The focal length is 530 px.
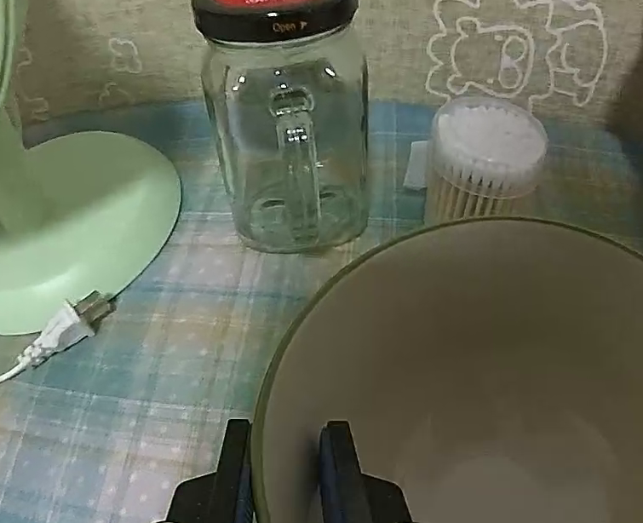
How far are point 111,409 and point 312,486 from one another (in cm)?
15.6

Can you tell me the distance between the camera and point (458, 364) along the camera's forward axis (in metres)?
0.149

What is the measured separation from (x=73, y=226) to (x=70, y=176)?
5.0 centimetres

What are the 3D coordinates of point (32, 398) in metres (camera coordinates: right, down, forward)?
(-0.146, 0.068, 0.229)

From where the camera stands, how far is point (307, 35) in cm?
18.9

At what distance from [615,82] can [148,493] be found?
0.377 metres

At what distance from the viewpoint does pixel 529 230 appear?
135 millimetres

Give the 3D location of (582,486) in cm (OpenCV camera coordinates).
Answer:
(8.0, 6.6, 13.3)

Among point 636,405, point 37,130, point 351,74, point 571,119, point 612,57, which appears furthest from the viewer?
point 37,130

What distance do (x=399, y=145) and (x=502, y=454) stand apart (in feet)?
0.752

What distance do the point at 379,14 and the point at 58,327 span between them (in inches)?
10.42

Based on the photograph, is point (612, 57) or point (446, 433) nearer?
point (446, 433)

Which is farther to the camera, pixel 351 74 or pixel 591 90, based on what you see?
pixel 591 90

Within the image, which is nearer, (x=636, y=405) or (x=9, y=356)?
(x=636, y=405)

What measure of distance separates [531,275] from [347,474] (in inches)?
3.13

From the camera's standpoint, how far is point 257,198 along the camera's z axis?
249mm

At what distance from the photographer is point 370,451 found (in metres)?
0.135

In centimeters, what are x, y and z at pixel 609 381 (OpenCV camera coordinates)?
(8.6, 3.4, 13.5)

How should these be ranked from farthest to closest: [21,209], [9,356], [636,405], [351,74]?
[21,209] > [9,356] > [351,74] > [636,405]

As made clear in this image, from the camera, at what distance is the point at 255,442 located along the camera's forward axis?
4.00 inches

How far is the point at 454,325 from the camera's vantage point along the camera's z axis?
145 mm

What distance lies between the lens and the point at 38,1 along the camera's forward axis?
1.004 feet

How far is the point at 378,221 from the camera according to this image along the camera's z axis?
29.6cm
